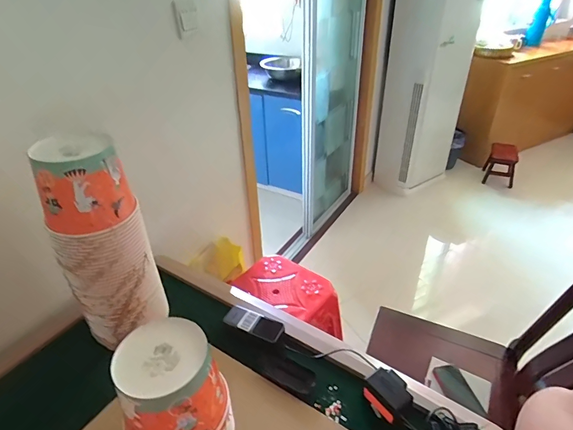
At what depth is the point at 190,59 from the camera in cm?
111.4

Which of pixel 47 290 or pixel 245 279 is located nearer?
pixel 47 290

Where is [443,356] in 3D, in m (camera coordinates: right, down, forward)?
(0.512, 0.461, 1.213)

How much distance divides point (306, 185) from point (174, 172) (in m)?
1.098

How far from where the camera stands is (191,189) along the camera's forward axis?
1326 millimetres

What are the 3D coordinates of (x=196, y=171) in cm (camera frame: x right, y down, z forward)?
(-32.3, -15.6, 132.0)

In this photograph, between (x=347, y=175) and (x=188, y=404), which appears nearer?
(x=188, y=404)

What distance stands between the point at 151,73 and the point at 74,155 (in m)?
0.560

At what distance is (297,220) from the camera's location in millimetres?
2592

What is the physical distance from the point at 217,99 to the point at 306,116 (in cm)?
88.9

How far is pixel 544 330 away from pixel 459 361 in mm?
261

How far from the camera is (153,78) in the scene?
1093mm

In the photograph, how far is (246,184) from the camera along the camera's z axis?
147.6 cm

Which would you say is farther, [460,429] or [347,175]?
[347,175]

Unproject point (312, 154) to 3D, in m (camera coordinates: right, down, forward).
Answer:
(0.150, -0.350, 2.148)

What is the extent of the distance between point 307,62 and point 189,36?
3.219 feet

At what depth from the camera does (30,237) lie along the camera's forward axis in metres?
0.810

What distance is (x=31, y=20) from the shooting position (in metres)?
0.735

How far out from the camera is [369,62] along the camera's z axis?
266.0 cm

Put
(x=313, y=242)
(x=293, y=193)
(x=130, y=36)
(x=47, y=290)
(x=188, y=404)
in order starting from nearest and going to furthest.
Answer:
(x=188, y=404), (x=47, y=290), (x=130, y=36), (x=313, y=242), (x=293, y=193)

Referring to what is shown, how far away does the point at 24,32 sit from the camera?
741 millimetres

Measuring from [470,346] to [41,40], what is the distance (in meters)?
1.398

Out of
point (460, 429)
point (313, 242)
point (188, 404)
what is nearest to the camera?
point (188, 404)
